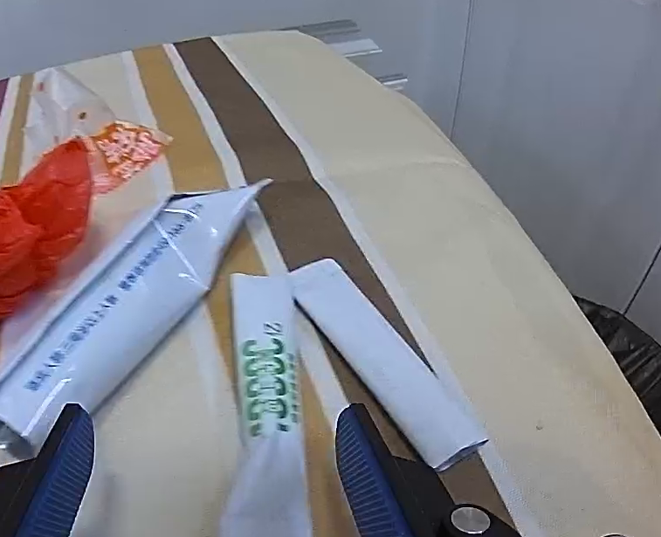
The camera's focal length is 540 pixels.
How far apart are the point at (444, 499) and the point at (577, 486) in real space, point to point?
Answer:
~8.1 cm
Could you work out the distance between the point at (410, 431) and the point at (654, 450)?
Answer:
~8.9 cm
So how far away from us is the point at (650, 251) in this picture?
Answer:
~50.9 cm
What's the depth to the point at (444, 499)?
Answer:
~8.8 cm
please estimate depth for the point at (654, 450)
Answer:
~15.1 cm
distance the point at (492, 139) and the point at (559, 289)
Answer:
~52.5 cm
